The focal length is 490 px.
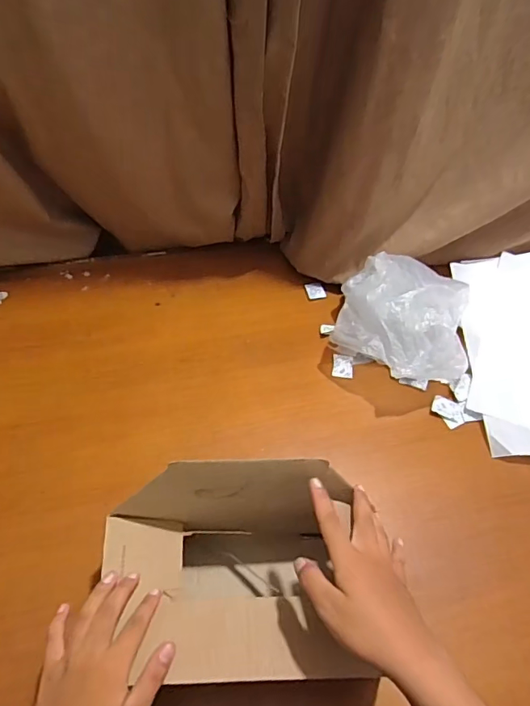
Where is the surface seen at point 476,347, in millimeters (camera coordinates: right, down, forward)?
(446, -11, 1040)

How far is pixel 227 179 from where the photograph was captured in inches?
28.24

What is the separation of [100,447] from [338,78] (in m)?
0.550

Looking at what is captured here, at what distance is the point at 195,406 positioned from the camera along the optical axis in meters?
0.671

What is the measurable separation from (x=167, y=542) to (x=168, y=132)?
0.500 meters

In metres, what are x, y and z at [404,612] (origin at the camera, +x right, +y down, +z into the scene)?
(0.108, 0.201, 0.381)

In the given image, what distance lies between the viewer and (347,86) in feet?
1.949

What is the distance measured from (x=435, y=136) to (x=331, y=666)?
61.4 centimetres

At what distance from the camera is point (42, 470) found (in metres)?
0.613

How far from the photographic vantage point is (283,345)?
0.737m

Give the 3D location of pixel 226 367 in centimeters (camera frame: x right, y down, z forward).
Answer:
(-5.5, 2.0, 70.6)

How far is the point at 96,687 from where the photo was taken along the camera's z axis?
1.252 feet

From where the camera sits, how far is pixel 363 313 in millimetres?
672

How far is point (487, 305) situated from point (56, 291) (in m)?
0.820

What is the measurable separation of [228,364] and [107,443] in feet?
0.636

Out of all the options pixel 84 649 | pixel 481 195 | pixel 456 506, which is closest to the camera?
pixel 84 649

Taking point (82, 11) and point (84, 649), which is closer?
point (84, 649)

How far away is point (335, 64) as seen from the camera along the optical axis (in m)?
0.596

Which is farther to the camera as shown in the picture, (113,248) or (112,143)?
(113,248)

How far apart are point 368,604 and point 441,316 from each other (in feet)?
1.306

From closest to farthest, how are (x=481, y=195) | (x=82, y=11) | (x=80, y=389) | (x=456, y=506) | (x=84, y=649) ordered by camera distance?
(x=84, y=649) < (x=82, y=11) < (x=456, y=506) < (x=80, y=389) < (x=481, y=195)

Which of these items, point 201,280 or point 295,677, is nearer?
point 295,677

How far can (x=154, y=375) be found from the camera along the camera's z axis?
2.296 feet
